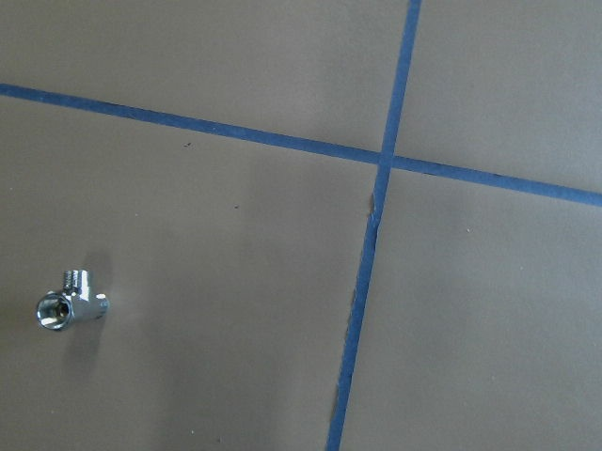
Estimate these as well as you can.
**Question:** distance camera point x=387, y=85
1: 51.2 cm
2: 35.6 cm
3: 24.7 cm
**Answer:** 2

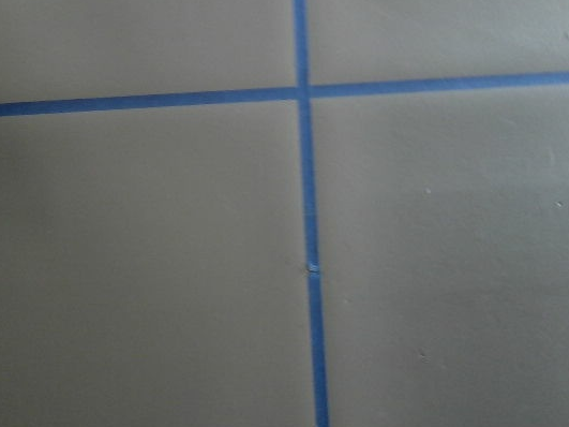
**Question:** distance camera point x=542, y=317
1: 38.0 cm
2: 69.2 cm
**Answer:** 1

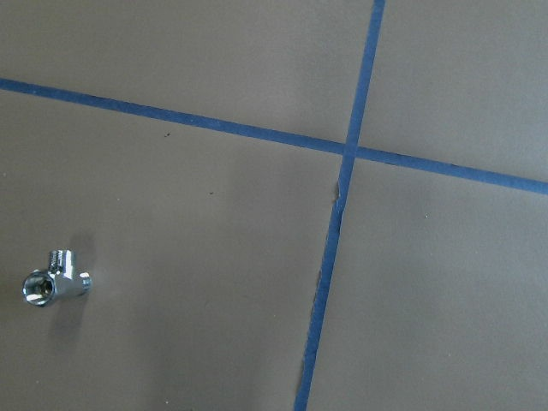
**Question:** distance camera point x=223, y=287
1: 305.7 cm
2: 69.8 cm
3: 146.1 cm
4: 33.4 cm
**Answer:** 4

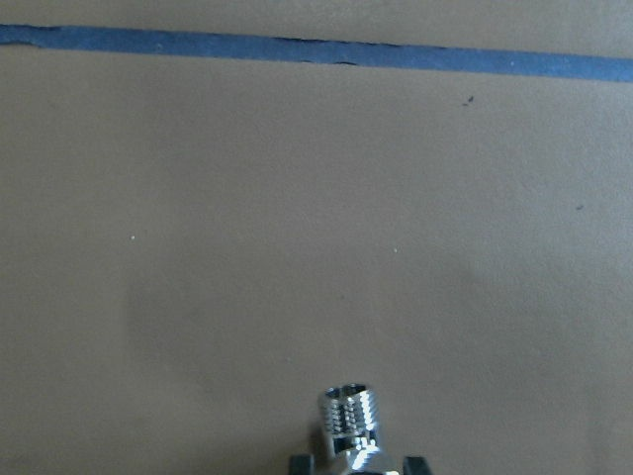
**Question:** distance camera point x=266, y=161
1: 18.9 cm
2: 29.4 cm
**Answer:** 1

